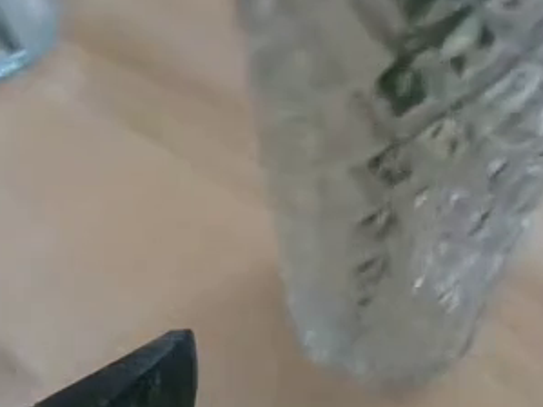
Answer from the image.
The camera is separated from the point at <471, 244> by 10.1 cm.
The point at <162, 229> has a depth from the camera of 17.3 cm.
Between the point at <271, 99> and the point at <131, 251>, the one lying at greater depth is the point at <131, 251>.
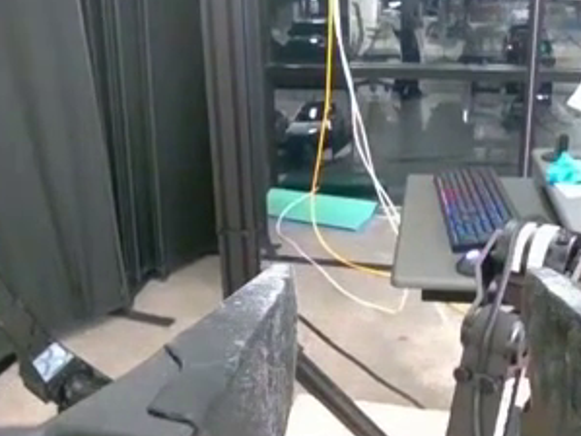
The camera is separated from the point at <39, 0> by 226.9 cm.
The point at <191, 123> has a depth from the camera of 295.1 cm.
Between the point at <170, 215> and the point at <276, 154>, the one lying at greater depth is the point at <276, 154>.
